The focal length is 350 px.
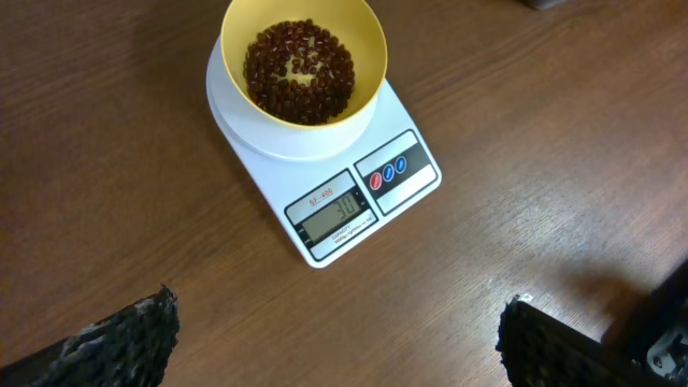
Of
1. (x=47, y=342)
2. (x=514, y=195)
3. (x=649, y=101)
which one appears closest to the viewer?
(x=47, y=342)

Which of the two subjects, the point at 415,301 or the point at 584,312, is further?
the point at 584,312

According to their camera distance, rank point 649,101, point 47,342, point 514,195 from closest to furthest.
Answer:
1. point 47,342
2. point 514,195
3. point 649,101

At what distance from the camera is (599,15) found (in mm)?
425

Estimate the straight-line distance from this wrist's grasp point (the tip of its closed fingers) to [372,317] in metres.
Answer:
0.243

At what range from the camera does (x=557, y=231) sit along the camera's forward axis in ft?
1.234

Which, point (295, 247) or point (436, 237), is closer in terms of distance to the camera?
point (295, 247)

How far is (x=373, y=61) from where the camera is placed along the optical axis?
10.88 inches

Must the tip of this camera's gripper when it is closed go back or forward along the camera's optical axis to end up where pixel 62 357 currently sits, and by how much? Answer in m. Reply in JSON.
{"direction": "back", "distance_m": 0.035}

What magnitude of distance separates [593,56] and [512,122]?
0.492 feet

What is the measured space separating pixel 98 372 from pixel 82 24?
13.62 inches

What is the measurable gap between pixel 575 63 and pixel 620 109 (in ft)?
0.258

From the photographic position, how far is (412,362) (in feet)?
1.069

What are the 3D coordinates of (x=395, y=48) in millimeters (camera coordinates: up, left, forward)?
(150, -52, 360)

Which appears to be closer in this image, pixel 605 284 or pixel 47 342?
pixel 47 342

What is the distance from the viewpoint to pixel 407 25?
1.201ft

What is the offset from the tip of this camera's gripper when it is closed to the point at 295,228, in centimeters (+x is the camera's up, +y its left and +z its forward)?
(0.5, 4.1, 20.2)

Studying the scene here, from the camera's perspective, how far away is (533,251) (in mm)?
367

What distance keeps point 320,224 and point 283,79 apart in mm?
125

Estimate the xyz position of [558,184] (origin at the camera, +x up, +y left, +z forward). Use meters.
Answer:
(0.011, -0.236, 0.383)

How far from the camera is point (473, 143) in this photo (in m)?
0.366

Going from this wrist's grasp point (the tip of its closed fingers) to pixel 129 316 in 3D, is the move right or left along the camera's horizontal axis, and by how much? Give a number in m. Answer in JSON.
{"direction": "left", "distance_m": 0.047}

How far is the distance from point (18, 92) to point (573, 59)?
55.7 cm

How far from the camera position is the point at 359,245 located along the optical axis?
328mm

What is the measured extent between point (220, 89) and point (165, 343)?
0.232 meters

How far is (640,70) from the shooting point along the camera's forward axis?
0.428 m

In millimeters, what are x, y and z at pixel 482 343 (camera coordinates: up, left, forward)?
(-148, -136, 343)
